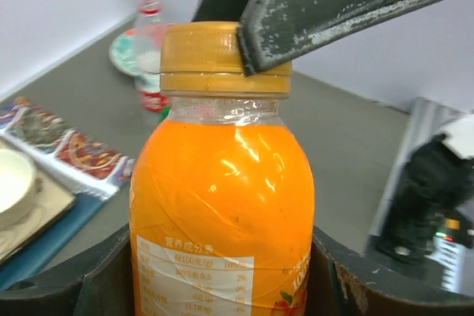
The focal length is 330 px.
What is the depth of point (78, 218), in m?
0.487
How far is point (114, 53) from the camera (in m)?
0.713
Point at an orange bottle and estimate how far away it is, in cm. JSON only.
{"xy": [222, 205], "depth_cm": 8.5}
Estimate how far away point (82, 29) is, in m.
0.775
